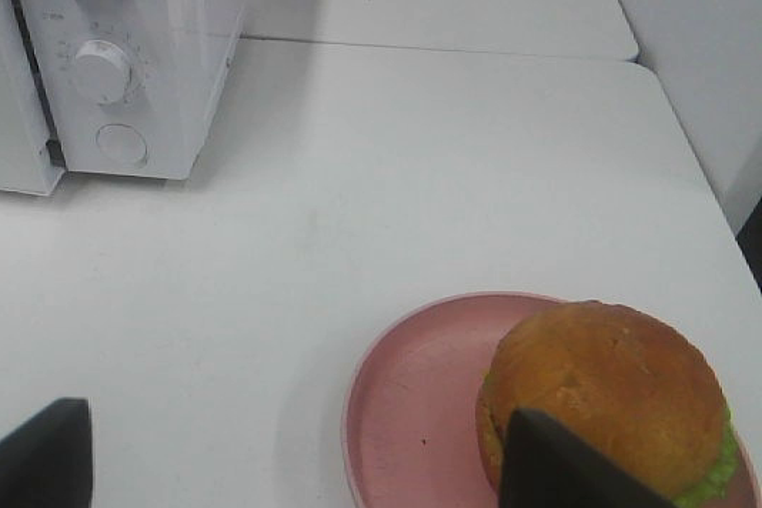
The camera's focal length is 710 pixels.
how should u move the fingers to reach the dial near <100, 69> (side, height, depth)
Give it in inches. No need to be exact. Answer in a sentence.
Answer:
For the jaws to reach the dial near <100, 69>, they need to travel 5 inches left, 1 inch up and 14 inches forward.
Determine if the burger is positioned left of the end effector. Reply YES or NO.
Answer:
NO
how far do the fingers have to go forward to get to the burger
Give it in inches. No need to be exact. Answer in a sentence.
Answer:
The fingertips would come level with the burger after a forward move of 6 inches.
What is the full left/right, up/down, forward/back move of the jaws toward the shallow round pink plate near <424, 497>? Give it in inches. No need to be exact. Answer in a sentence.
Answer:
To touch the shallow round pink plate, the robot must shift its gripper 3 inches right, 7 inches down and 8 inches forward.
